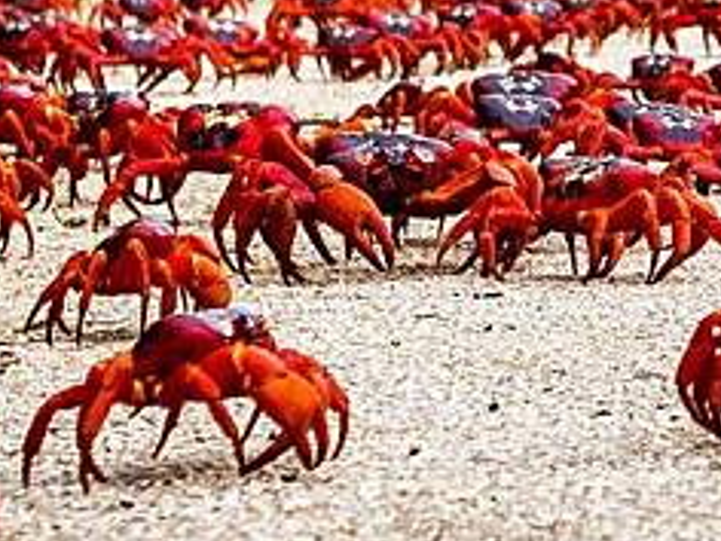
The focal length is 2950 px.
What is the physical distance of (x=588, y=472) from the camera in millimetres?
4425

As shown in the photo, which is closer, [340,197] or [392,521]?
[392,521]

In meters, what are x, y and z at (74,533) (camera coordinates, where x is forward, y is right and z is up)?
(4.11, -0.39, -0.36)

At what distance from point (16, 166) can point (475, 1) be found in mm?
6393

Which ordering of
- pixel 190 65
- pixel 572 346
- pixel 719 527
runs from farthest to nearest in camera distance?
pixel 190 65 → pixel 572 346 → pixel 719 527

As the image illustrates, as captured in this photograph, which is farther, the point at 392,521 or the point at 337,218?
the point at 337,218

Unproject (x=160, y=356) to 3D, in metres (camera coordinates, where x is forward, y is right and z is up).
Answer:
(4.31, -0.29, -0.12)

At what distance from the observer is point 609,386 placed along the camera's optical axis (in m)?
5.13

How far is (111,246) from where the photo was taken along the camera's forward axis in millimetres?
5434

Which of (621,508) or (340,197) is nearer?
(621,508)

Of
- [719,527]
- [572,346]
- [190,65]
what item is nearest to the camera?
[719,527]

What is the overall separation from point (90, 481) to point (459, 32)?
7.19 m

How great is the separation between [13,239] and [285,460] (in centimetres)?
274

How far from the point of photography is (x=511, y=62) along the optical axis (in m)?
12.0

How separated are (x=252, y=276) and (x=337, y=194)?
1.23 ft

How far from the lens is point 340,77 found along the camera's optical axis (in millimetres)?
11562

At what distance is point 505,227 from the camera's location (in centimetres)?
634

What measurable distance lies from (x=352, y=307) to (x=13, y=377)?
94 cm

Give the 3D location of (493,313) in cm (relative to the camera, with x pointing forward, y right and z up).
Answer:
(595, 27, -9)

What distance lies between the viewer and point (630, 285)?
6.30 meters

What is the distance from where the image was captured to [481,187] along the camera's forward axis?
6430mm

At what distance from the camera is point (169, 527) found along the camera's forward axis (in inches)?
163

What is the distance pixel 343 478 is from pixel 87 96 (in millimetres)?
3960
